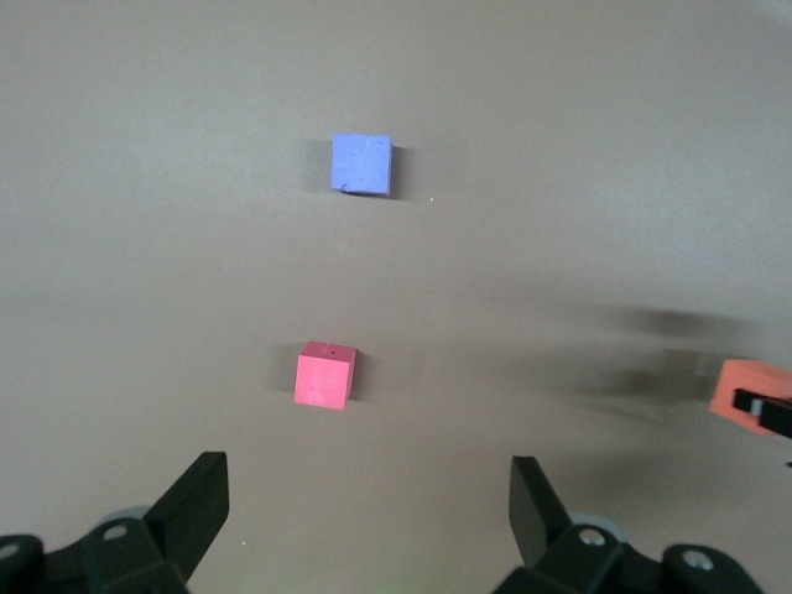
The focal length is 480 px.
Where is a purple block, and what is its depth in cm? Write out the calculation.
Position in the image: (361, 157)
Endpoints: (333, 162), (390, 165)
Apparent size = √((390 - 333)² + (165 - 162)²) = 57 px
Physical size ≈ 6.1 cm
Distance from the camera = focal length × physical size / apparent size = 480 × 6.1 / 57 = 51.4 cm
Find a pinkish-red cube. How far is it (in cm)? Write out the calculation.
Position in the image: (326, 365)
Endpoints: (320, 406), (329, 343)
Apparent size = √((329 - 320)² + (406 - 343)²) = 64 px
Physical size ≈ 7.9 cm
Distance from the camera = focal length × physical size / apparent size = 480 × 7.9 / 64 = 59.2 cm
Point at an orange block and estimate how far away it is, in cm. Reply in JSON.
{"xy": [760, 378], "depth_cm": 45.8}
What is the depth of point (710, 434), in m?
0.62
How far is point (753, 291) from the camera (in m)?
0.58
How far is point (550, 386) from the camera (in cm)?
61.0
